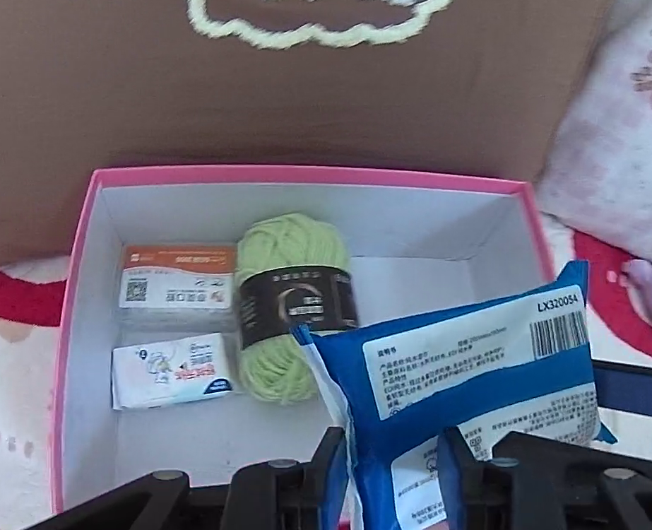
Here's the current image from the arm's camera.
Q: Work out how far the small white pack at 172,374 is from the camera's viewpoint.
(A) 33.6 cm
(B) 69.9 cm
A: A
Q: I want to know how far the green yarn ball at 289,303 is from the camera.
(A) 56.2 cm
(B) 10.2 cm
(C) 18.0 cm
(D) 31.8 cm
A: D
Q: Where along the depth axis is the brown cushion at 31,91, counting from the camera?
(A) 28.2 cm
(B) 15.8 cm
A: A
